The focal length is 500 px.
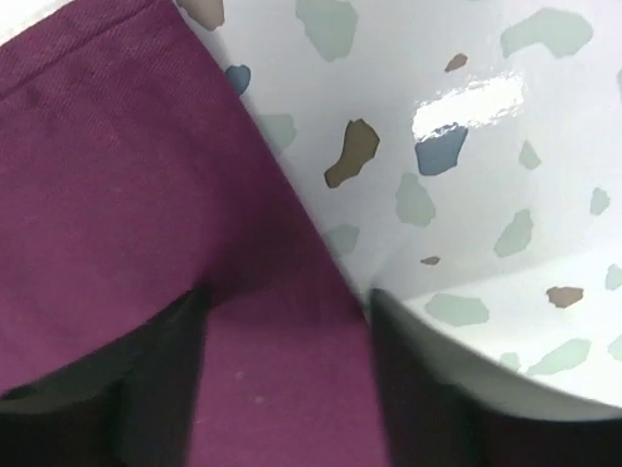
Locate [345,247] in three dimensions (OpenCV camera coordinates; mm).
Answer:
(10, 4, 141)

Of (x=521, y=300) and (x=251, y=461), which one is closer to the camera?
(x=521, y=300)

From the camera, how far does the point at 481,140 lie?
125mm

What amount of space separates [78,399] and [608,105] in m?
0.128

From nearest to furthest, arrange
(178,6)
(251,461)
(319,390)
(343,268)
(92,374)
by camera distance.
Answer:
1. (92,374)
2. (178,6)
3. (343,268)
4. (319,390)
5. (251,461)

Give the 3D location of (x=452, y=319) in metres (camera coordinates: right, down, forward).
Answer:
(0.044, 0.027, 0.156)

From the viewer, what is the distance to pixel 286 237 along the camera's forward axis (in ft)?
0.443

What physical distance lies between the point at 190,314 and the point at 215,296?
0.041 feet

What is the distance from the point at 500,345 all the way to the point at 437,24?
10.3 cm

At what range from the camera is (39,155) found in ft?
0.398

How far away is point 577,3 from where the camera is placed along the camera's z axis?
108mm

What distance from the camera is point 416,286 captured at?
149 mm

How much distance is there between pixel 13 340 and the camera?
0.156 m

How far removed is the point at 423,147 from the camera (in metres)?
0.126

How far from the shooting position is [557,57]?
0.375ft

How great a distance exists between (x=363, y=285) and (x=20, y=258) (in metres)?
0.100

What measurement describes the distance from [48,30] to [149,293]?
0.073 meters

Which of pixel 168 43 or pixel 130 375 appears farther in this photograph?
pixel 168 43

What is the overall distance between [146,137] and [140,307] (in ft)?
0.176

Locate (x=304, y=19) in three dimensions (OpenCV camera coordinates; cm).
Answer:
(-0.2, -4.7, 10.9)

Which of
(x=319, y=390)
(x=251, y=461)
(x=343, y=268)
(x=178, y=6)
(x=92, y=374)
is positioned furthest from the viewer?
(x=251, y=461)

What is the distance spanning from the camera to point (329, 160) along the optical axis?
0.127 meters

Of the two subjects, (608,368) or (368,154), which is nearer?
(368,154)
